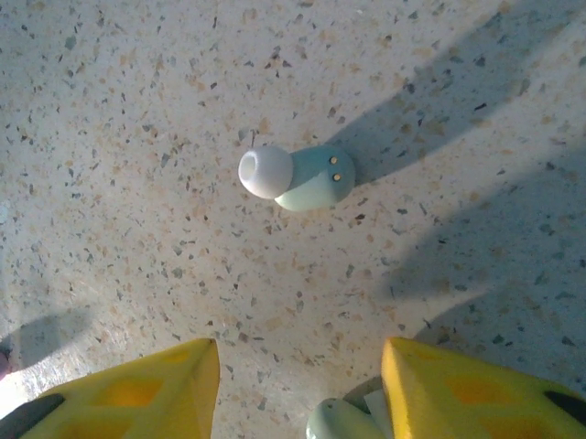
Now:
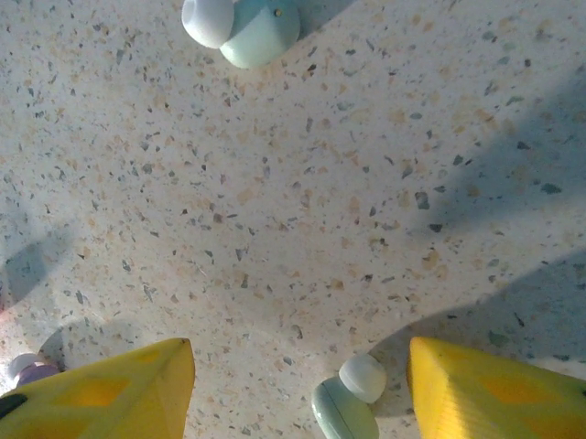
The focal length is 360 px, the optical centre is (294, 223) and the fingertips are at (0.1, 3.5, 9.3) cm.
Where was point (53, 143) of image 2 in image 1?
[86, 225]
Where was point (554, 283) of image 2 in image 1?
out of view
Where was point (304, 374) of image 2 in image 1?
out of view
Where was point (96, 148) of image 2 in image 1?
[128, 241]
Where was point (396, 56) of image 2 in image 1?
[447, 225]
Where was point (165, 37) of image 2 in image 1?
[213, 153]
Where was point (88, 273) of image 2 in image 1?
[103, 357]
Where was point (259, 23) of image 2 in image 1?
[316, 183]
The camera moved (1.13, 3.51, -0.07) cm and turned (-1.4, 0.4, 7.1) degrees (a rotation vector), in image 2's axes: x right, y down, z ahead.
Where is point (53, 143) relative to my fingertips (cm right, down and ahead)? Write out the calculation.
Match in image 1: (86, 225)
Lens distortion: small
Without the rotation = (86, 225) rotated by (1.4, -0.4, -7.1) degrees = (84, 242)
Shift in y = 242 - 143 = 99 px
Pixels from centre = 242 - 223 = 19 px
Depth = (focal length × move down - pixels from centre × move ahead) / shift = (360 × 3.51 - 19 × (-0.07)) / 99 = (1263.6 - (-1.33)) / 99 = 1264.93 / 99 = 12.8 cm
Right of the camera = (x - centre x) × depth / focal length = (53 - 294) × 12.8 / 360 = -8.6 cm
Down from the camera = (y - centre y) × depth / focal length = (143 - 223) × 12.8 / 360 = -2.8 cm
Offset = (right, down, depth) - fingertips = (-8.6, -2.8, 12.8) - (0.1, 3.5, 9.3) = (-8.7, -6.3, 3.5) cm
Is that point where the fingertips would close? no
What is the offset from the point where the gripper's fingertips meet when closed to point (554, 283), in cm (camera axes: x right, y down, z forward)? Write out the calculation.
Match in image 1: out of view, so can't triangulate
Depth by eye ≈ 8.5 cm
Right of the camera = (x - centre x) × depth / focal length = (554 - 294) × 8.5 / 360 = 6.1 cm
Down from the camera = (y - centre y) × depth / focal length = (283 - 223) × 8.5 / 360 = 1.4 cm
Offset = (right, down, depth) - fingertips = (6.1, 1.4, 8.5) - (0.1, 3.5, 9.3) = (6.0, -2.1, -0.8) cm
Is that point where the fingertips would close? no
